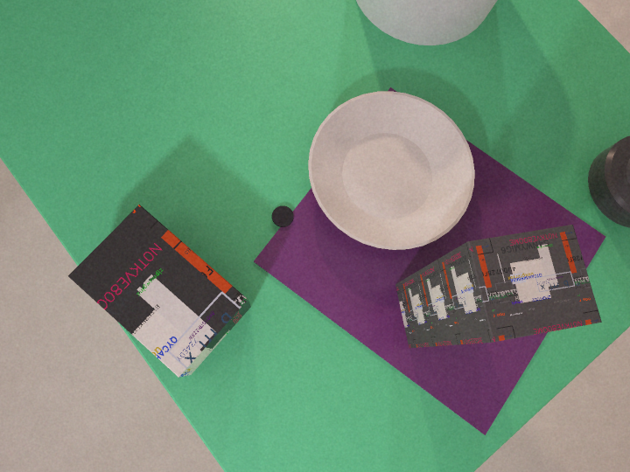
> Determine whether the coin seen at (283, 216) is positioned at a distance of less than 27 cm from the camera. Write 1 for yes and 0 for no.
0
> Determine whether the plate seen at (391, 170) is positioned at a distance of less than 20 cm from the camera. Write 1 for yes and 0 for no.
0
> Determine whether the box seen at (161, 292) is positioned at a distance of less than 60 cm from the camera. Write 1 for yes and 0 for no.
1
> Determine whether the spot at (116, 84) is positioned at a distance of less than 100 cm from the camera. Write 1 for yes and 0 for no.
1
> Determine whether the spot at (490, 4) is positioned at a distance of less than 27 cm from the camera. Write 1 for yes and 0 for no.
0
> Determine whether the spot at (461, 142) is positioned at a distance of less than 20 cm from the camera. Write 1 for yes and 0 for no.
0
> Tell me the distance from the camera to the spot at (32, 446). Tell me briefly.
Approximately 103.5 cm.
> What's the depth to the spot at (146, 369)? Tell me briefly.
The camera is 108.9 cm from the spot at (146, 369).
